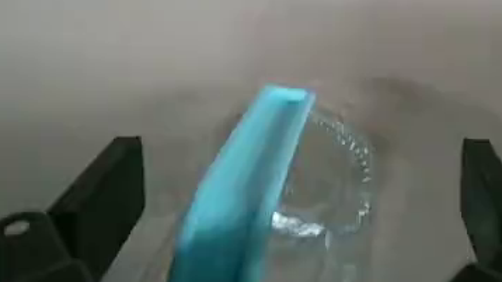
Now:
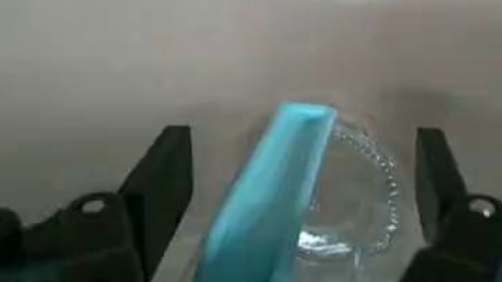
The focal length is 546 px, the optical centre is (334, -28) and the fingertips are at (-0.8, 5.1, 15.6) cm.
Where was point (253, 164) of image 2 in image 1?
[230, 146]
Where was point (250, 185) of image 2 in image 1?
[225, 169]
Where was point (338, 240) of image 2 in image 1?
[310, 221]
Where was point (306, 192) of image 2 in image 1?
[281, 177]
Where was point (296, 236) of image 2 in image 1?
[269, 221]
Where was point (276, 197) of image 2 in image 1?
[251, 182]
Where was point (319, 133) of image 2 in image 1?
[296, 118]
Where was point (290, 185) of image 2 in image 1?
[266, 170]
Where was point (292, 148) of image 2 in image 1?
[270, 130]
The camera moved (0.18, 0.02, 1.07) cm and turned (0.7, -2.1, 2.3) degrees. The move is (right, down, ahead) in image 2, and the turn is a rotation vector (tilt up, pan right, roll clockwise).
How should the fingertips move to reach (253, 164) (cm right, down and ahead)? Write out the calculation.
Match in image 1: (230, 146)
Lens distortion: small
With the camera's turn undone = (230, 146) rotated by (-0.7, 2.1, -2.3) degrees = (257, 156)
Disparity in y = 156 − 164 = -8 px, too small to triangulate
Estimated depth ≈ 17.9 cm
Right of the camera = (x − centre x) × depth / focal length = (253 − 334) × 17.9 / 546 = -2.7 cm
Down from the camera = (y − centre y) × depth / focal length = (164 − (-28)) × 17.9 / 546 = 6.3 cm
Offset = (right, down, depth) − fingertips = (-2.7, 6.3, 17.9) − (-0.8, 5.1, 15.6) = (-1.9, 1.2, 2.3) cm
Would closing now pinch that exact spot? no
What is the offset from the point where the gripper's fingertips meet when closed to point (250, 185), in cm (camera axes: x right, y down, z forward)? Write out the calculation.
Match in image 1: (225, 169)
Lens distortion: small
With the camera's turn undone = (225, 169) rotated by (-0.7, 2.1, -2.3) degrees = (253, 179)
Disparity in y = 179 − 185 = -6 px, too small to triangulate
Estimated depth ≈ 16.3 cm
Right of the camera = (x − centre x) × depth / focal length = (250 − 334) × 16.3 / 546 = -2.5 cm
Down from the camera = (y − centre y) × depth / focal length = (185 − (-28)) × 16.3 / 546 = 6.4 cm
Offset = (right, down, depth) − fingertips = (-2.5, 6.4, 16.3) − (-0.8, 5.1, 15.6) = (-1.7, 1.3, 0.7) cm
Would closing now pinch that exact spot? maybe
